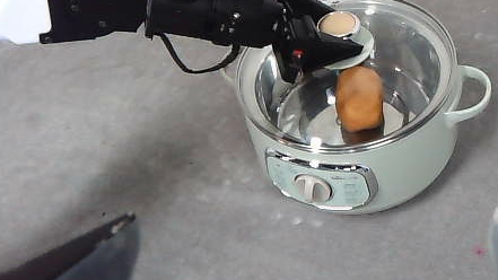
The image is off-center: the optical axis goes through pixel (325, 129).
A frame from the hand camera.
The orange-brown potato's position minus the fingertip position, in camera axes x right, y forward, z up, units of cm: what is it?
[3.8, 43.0, 5.7]

